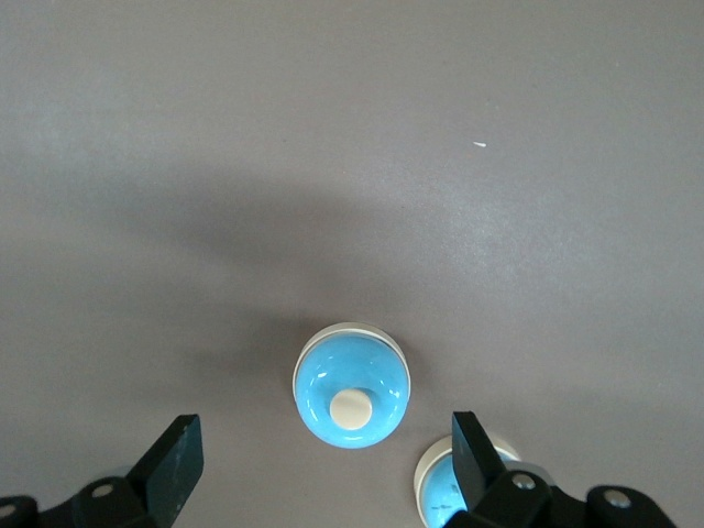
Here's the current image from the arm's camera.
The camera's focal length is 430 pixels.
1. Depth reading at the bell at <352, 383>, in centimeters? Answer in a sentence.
Looking through the camera, the bell at <352, 383> is about 19.8 cm away.
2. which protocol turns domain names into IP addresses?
DNS
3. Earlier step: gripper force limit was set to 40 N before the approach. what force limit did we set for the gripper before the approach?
40 N
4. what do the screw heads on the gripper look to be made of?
Metal, by the look of it
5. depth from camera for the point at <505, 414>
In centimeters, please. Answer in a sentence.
The z-distance from the camera to the point at <505, 414> is 23.6 cm.
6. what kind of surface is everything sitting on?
It's a plain, smooth grey surface with a slight sheen.
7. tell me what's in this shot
Two shiny blue domed objects with cream rims, one with a cream knob on top and the other partly hidden behind a black gripper finger.
